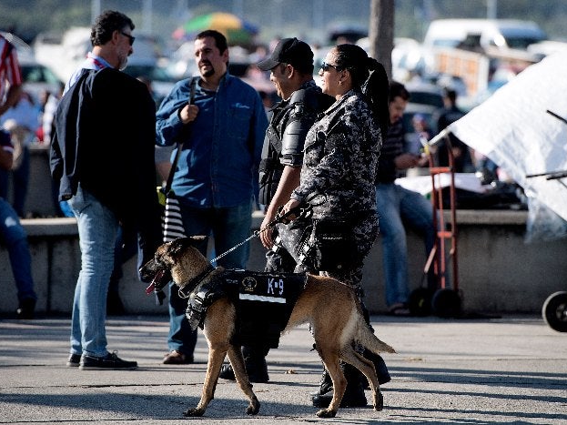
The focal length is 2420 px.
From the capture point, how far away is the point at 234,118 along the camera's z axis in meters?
15.9

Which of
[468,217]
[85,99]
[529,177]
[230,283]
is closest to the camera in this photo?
[230,283]

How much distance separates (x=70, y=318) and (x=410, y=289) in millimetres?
3450

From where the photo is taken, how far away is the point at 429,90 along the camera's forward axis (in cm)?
5748

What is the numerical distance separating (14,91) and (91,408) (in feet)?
35.4

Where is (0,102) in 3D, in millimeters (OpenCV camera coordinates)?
(-2805, -1091, 24001)

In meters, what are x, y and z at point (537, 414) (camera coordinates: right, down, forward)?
(1.34, 1.07, 12.76)

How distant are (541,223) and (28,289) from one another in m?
4.94

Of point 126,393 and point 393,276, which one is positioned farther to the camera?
point 393,276

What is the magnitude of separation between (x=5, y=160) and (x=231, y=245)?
16.5ft

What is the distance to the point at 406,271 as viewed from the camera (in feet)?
69.3

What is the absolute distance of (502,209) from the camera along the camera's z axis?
23363 mm

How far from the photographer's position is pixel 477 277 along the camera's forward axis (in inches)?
874

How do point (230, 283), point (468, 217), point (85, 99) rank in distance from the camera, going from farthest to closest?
point (468, 217) → point (85, 99) → point (230, 283)

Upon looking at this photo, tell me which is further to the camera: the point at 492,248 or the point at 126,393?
the point at 492,248

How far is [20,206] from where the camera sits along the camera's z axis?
2885 centimetres

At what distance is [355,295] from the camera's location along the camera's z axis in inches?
493

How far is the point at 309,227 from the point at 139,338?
554 centimetres

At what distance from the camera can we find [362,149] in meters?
12.5

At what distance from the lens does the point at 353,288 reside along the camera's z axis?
12.6 metres

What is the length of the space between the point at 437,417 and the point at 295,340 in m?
5.59

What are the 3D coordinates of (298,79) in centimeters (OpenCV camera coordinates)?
(8, -77, 1399)

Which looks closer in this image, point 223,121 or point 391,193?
point 223,121
